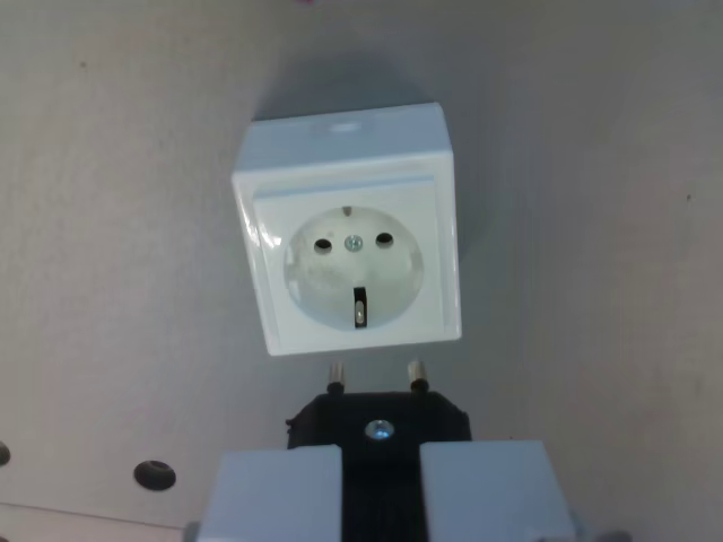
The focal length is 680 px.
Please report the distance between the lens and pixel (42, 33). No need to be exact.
0.20 meters.
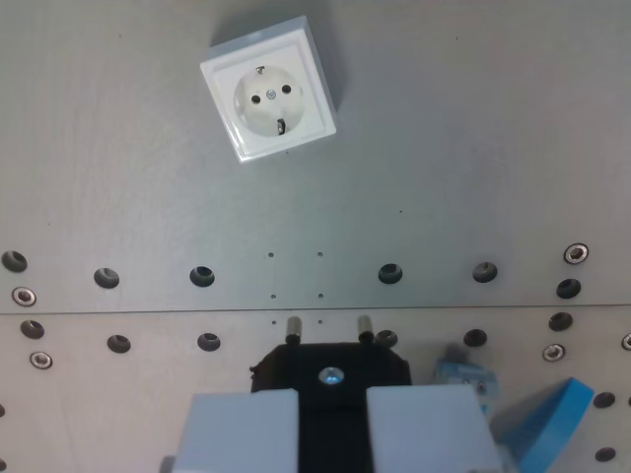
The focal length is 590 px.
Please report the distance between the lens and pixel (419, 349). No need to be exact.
0.48 meters.
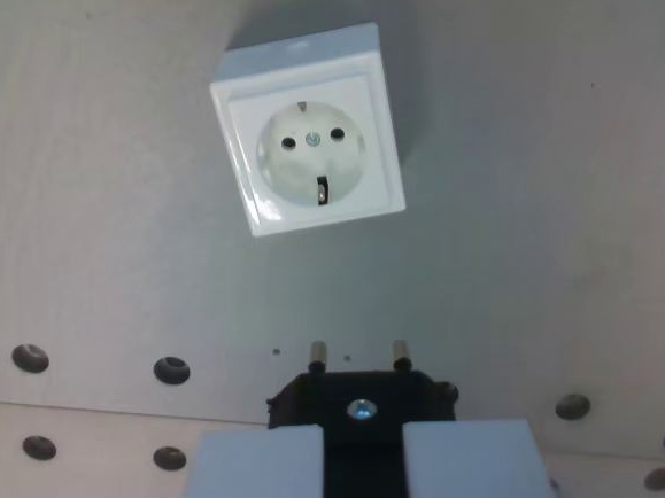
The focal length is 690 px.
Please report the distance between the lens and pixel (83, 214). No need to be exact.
0.31 meters.
